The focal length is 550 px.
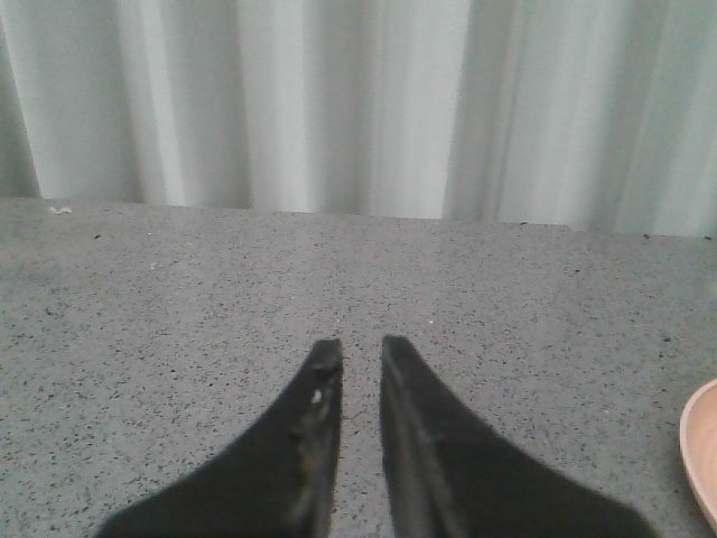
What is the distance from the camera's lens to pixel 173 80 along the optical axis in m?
0.576

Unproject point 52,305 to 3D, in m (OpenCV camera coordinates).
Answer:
(-0.250, 0.048, 0.454)

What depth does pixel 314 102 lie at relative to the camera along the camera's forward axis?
22.45 inches

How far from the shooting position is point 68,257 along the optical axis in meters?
0.526

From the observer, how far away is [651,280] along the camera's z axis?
51.4 cm

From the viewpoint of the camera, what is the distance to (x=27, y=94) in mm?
599

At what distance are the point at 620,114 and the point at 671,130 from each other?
5.5 cm

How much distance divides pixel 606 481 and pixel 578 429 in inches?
1.54

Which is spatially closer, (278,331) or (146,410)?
(146,410)

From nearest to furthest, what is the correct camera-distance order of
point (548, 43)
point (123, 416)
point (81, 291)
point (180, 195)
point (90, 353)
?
point (123, 416)
point (90, 353)
point (81, 291)
point (548, 43)
point (180, 195)

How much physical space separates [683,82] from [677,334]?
10.10 inches

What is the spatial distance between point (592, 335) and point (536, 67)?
0.879ft

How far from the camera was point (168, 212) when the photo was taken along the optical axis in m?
0.625

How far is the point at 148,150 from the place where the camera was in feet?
2.019

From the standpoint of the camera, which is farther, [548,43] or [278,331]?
[548,43]

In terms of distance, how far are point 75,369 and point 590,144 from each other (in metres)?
0.506

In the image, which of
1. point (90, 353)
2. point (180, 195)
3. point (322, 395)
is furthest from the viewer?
point (180, 195)

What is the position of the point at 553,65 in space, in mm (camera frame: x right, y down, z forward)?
(189, -176, 541)

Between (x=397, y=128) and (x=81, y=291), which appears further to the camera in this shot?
(x=397, y=128)

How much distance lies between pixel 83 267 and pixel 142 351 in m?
0.156

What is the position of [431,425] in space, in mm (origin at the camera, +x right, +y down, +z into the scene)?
(10, 26, 79)

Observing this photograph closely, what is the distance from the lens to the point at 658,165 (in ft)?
1.885

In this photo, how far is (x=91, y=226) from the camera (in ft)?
1.926
